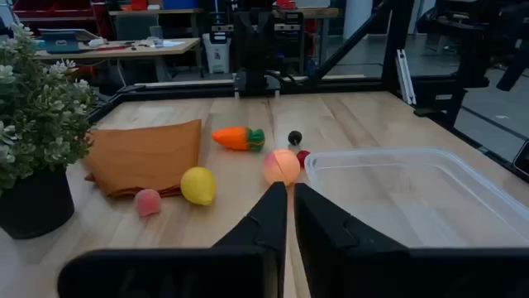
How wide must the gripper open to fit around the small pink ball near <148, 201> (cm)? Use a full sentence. Width-wise, the small pink ball near <148, 201> comes in at 2.9 cm.
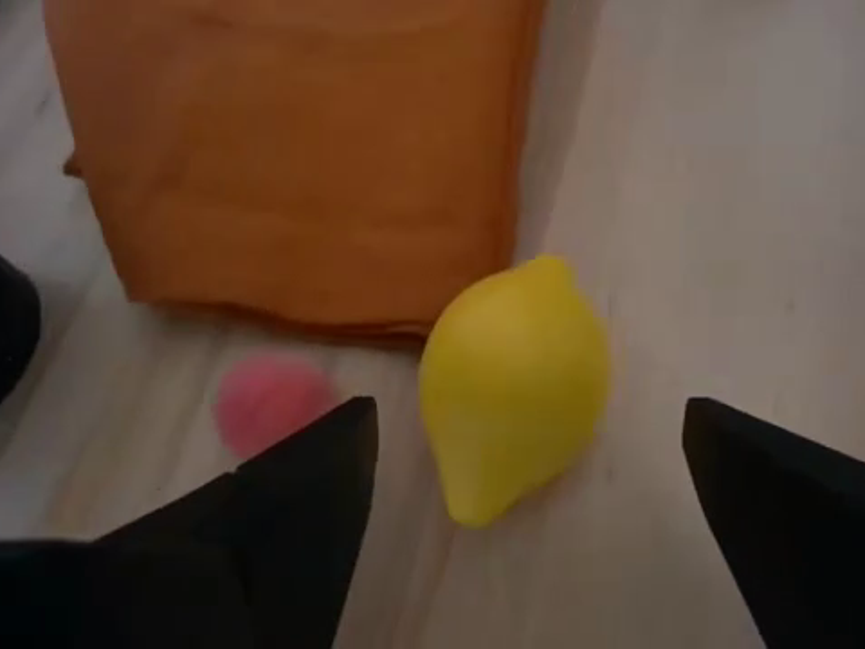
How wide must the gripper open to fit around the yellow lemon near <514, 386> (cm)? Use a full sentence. Width-wise, the yellow lemon near <514, 386> comes in at 4.2 cm.
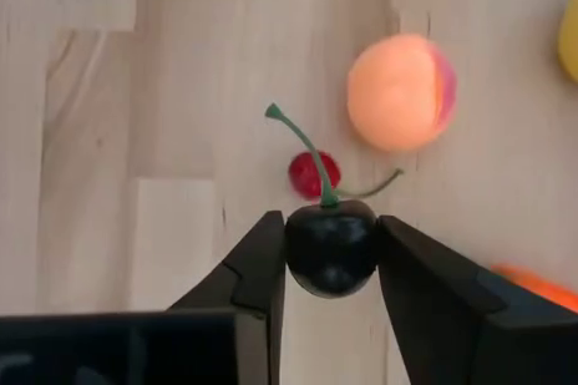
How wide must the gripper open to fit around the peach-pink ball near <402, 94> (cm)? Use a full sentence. Width-wise, the peach-pink ball near <402, 94> comes in at 4.9 cm.
